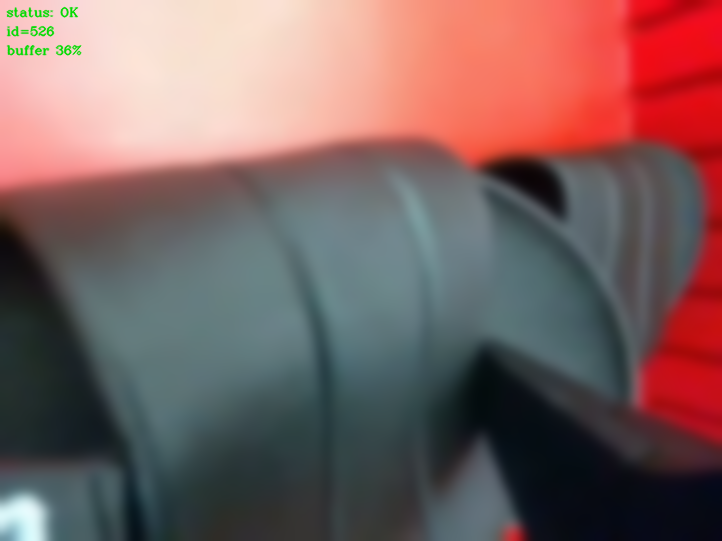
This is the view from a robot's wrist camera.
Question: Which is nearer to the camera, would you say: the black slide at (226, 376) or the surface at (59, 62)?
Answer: The black slide at (226, 376) is closer to the camera.

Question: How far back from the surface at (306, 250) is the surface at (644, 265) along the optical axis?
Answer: by 0.093 m

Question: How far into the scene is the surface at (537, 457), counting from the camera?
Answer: Estimated at 0.079 m.

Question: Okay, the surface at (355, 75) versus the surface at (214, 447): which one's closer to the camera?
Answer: The surface at (214, 447) is closer.

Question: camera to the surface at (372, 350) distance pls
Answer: I'd estimate 0.082 m.

